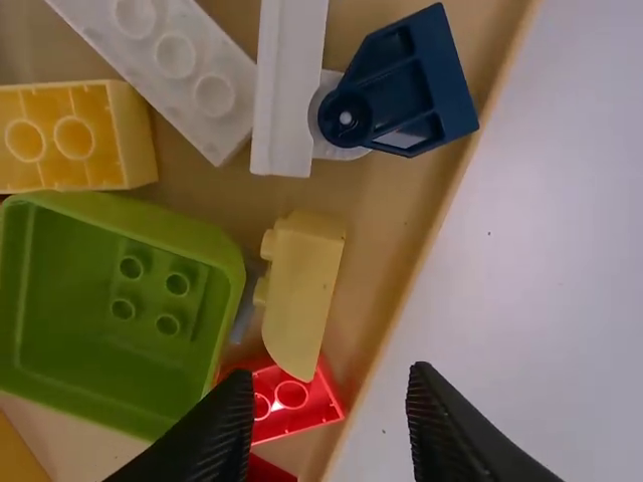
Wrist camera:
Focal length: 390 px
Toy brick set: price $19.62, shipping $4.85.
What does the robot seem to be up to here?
It seems to be picking up or sorting toy building blocks.
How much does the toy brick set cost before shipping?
$19.62
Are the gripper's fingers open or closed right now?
The gripper is open, with a clear gap between its two fingers.
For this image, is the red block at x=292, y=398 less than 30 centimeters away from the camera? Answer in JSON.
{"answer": true}
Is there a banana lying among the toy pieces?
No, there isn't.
